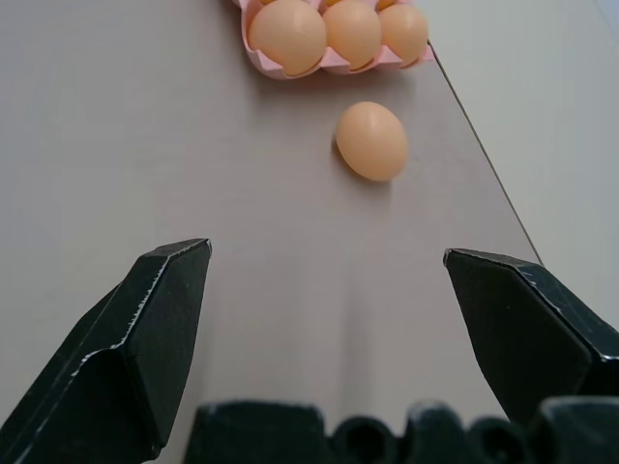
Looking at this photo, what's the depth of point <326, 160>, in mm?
226 millimetres

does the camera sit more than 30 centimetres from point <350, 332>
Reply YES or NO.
NO

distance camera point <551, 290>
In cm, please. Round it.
7 centimetres

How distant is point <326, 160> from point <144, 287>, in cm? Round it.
17 centimetres

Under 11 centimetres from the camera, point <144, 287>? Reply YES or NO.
YES

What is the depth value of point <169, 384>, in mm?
71 millimetres

